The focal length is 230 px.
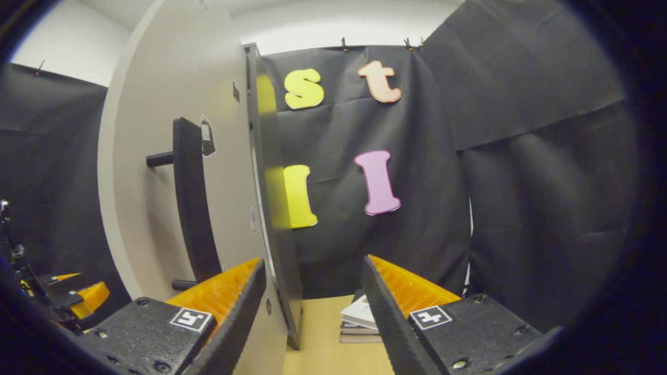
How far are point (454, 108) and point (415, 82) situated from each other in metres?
0.228

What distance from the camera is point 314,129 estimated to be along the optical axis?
3.061ft

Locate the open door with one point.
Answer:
[169, 150]

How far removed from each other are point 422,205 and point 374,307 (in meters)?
0.843

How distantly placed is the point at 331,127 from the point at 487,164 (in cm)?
70.9

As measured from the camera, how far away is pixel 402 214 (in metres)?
0.889

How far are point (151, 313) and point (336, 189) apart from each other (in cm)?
87.7

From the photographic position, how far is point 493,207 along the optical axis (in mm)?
758

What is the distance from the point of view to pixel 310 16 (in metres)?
0.889

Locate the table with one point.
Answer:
(321,369)

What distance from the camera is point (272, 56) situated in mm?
933

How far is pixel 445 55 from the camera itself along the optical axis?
747 millimetres

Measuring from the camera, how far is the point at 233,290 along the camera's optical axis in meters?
0.100

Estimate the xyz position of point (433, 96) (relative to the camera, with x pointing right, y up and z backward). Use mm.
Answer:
(472, 458, -855)

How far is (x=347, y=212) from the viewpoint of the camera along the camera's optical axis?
2.994ft

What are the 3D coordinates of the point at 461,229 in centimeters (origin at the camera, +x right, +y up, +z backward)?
(57.8, -21.8, -85.1)
